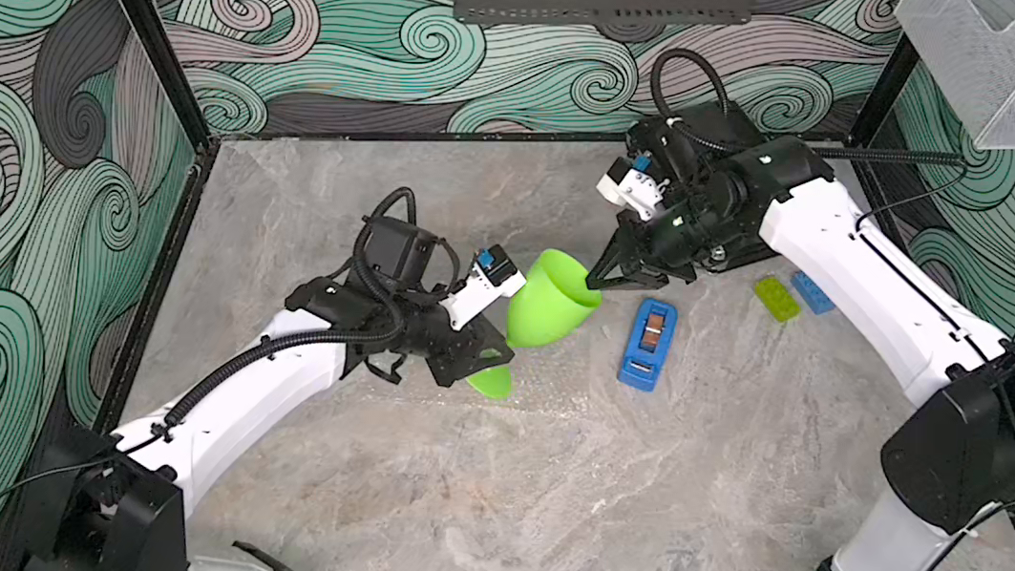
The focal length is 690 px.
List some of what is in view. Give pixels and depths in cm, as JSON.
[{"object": "blue tape dispenser", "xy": [649, 339], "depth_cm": 93.9}]
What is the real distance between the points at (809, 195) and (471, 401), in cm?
53.6
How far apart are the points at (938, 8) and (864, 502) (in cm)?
68.8
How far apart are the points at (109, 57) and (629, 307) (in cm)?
83.4
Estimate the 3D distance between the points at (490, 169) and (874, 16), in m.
0.661
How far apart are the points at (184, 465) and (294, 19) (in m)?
0.815
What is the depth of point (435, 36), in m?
1.133
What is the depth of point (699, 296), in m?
1.032
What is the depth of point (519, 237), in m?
1.110
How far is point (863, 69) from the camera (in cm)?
117.6
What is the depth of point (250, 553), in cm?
66.3
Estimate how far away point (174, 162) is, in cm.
119.2
